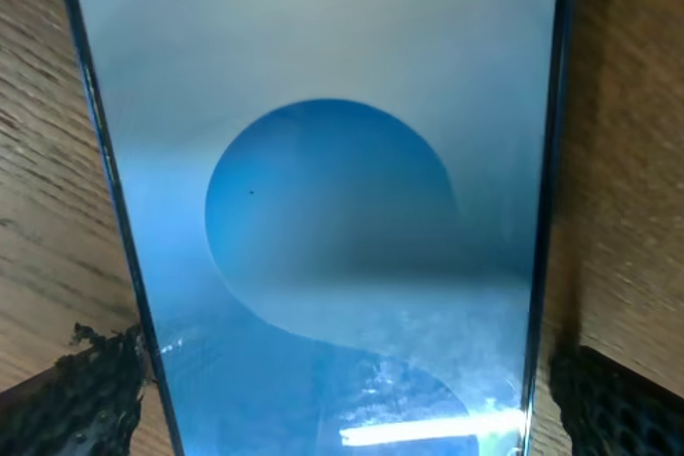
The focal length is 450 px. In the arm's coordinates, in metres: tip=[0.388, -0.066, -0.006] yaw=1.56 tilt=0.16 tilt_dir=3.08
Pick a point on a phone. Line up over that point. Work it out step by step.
Phone: at (346, 408)
Going straight down, the gripper lands at: (354, 366)
Gap right in the picture: about -0.001 m
Gap up in the picture: about -0.009 m
Picture right, in the arm's axes = (cos(yaw), sin(yaw)) = (cos(1.56), sin(1.56)) = (0.011, 1.000)
Picture up, in the arm's axes = (-sin(yaw), cos(yaw)) = (-1.000, 0.011)
Move = gap right * picture right + gap up * picture up = -0.001 * (0.011, 1.000) + (-0.009) * (-1.000, 0.011) = (0.009, -0.001) m
Target = tip + move = (0.388, -0.066) + (0.009, -0.001) = (0.397, -0.067) m
Length of the move = sqrt(0.009^2 + (-0.001)^2) = 0.009 m
Already lined up (within 0.02 m)? 0.009 < 0.02, so yes
